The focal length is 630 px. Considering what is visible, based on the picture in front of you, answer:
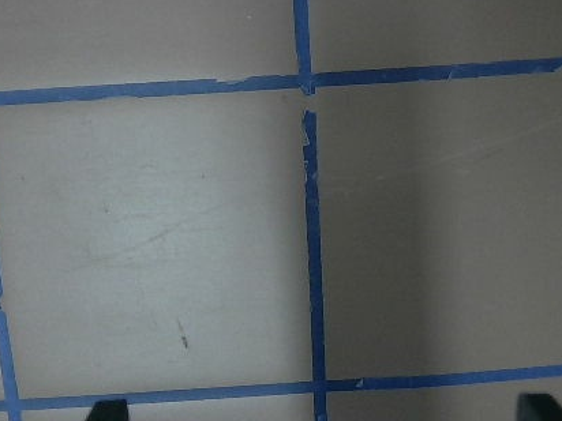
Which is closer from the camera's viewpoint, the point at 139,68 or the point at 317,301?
the point at 139,68

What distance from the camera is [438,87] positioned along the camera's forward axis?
44.9 centimetres

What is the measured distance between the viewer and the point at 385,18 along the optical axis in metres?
0.436

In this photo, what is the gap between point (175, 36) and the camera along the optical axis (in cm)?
43.4

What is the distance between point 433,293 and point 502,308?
2.20 inches

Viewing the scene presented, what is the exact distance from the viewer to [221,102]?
447 millimetres

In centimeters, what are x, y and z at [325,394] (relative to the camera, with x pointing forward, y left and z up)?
(50.8, -3.5, -14.5)

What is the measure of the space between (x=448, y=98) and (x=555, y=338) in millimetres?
209

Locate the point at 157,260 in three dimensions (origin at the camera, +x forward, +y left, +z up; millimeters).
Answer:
(475, 93, -38)

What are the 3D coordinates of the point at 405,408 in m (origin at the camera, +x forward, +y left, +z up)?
(0.513, -0.099, -0.157)

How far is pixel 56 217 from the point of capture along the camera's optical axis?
0.464 metres

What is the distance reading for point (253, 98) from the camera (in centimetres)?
44.7

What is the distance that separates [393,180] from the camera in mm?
466

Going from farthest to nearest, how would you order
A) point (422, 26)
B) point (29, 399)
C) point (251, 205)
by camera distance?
point (29, 399) > point (251, 205) > point (422, 26)

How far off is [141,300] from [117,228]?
59mm

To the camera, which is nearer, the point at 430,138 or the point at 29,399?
the point at 430,138

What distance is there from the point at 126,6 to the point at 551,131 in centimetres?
31.5

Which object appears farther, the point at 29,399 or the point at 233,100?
the point at 29,399

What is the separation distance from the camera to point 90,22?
0.430 metres

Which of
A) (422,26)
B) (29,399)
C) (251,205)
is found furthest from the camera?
(29,399)

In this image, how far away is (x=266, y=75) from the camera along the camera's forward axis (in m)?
0.443

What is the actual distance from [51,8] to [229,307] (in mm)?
251

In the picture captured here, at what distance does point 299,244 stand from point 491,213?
0.475ft
